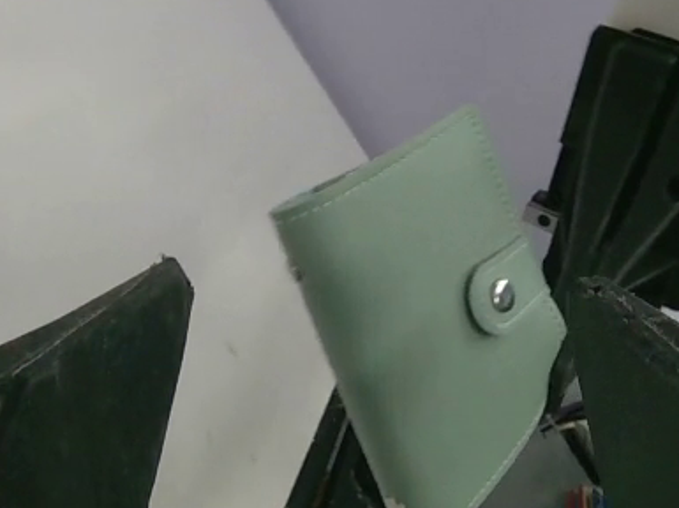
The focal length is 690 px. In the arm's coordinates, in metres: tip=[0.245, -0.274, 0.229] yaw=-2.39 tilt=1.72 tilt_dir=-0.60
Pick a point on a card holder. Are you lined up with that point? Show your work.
Card holder: at (427, 297)
Going straight down, the gripper lands: left of the picture
Offset right in the picture ≈ 0.031 m
Offset up in the picture ≈ 0.031 m
Picture right, in the arm's axes = (cos(yaw), sin(yaw)) = (cos(-2.39), sin(-2.39)) = (-0.731, -0.683)
Picture up, in the arm's axes = (-sin(yaw), cos(yaw)) = (0.683, -0.731)
Move = offset right × picture right + offset up × picture up = 0.031 × (-0.731, -0.683) + 0.031 × (0.683, -0.731) = (-0.001, -0.044) m
New position = tip + move = (0.245, -0.274) + (-0.001, -0.044) = (0.244, -0.318) m
Length of the move = √((-0.001)² + (-0.044)²) = 0.044 m
Lined up (within 0.02 m)? 0.044 ≥ 0.02, so no
